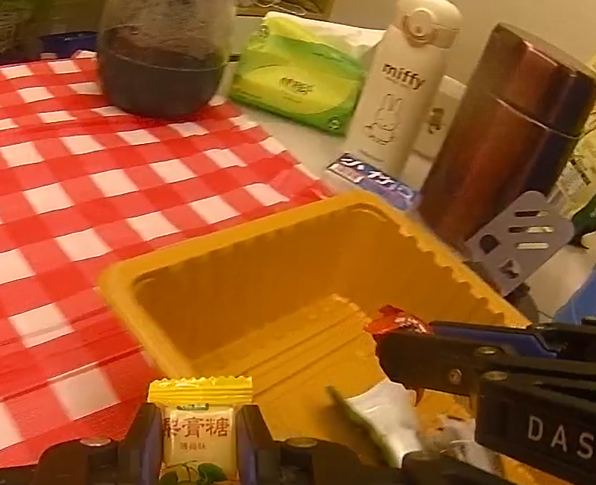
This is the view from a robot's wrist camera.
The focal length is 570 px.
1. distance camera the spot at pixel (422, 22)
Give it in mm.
It's roughly 461 mm from the lens.
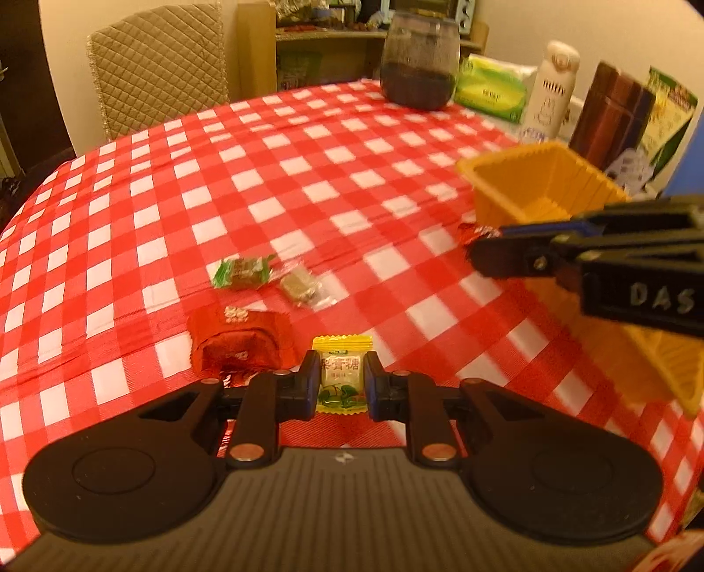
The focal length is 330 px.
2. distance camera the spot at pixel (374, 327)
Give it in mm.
It's roughly 214 mm from the lens.
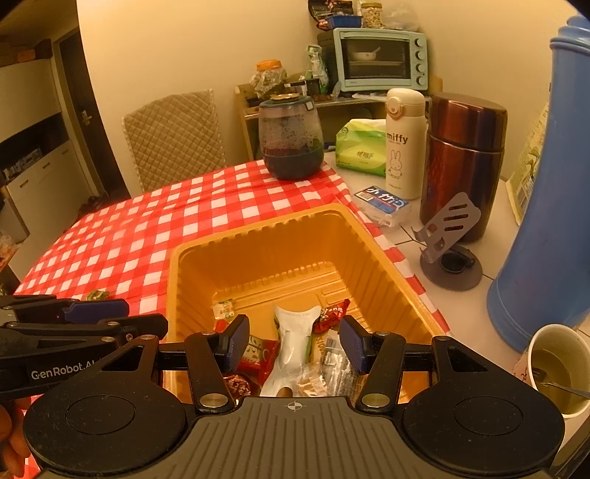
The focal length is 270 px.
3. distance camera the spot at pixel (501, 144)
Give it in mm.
It's roughly 251 mm from the lens.
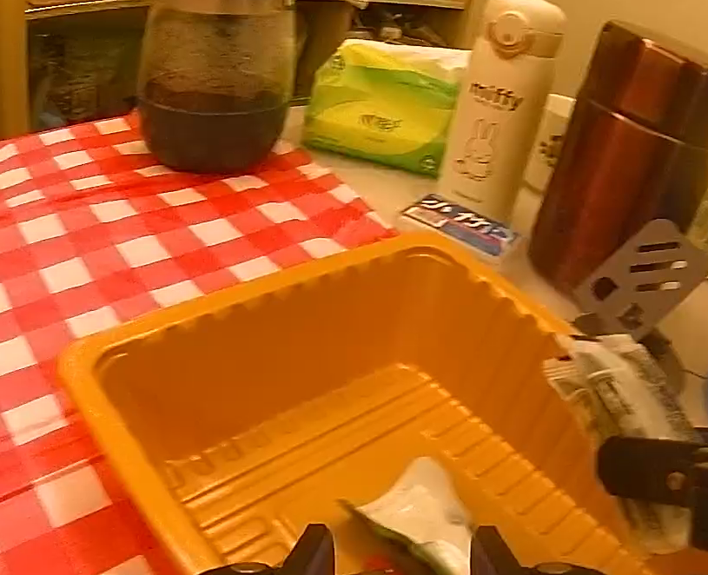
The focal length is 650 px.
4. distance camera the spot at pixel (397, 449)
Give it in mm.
It's roughly 307 mm from the lens.
